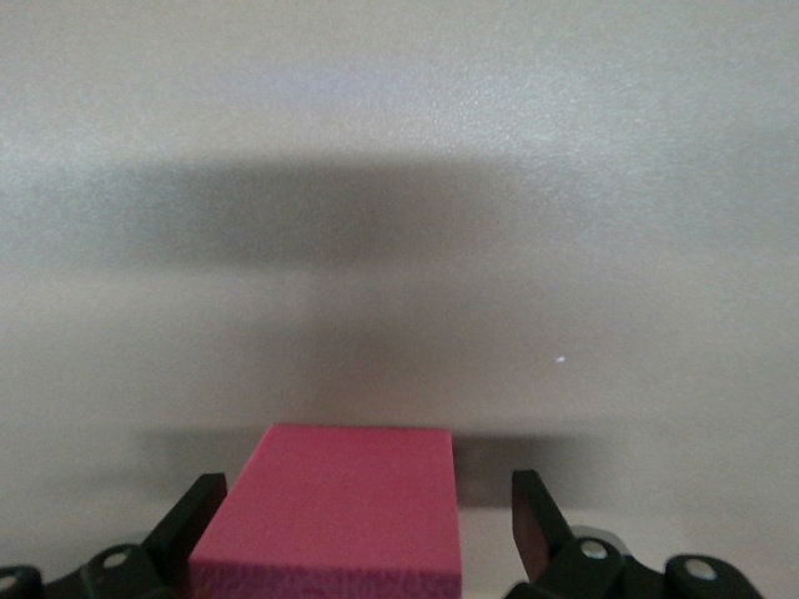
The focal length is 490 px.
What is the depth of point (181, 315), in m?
0.150
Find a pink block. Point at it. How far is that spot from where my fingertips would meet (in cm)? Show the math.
Where the fingertips would meet: pixel (370, 477), depth ≈ 16.4 cm
Pink block: pixel (333, 512), depth ≈ 11.8 cm
Ahead = object depth - fingertip depth = 11.8 - 16.4 = -4.6 cm
Right of the fingertips ≈ -0.6 cm
Down from the fingertips ≈ -0.8 cm
Total distance = √(ahead² + right² + down²) = √((-4.6)² + (-0.6)² + (-0.8)²) = 4.7 cm
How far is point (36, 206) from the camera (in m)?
0.144
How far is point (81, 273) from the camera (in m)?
0.149
